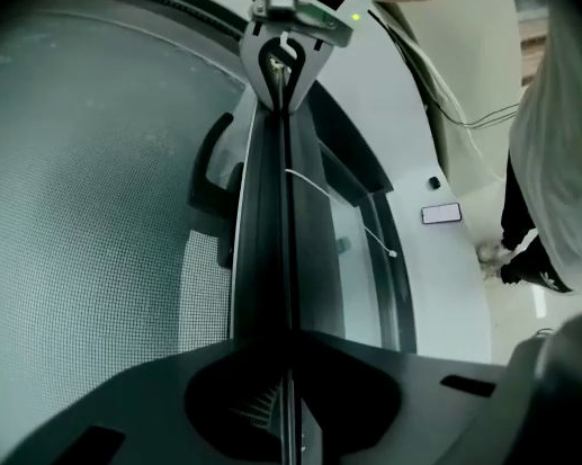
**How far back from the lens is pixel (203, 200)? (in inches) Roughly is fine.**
6 inches.

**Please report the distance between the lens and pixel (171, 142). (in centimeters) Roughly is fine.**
16 centimeters.

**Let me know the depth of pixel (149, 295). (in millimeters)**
104 millimeters.

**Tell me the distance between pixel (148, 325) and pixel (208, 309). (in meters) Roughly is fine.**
0.05 meters.

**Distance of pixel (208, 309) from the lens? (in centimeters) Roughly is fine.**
13 centimeters.

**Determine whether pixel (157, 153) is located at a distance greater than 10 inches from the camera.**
Nope.

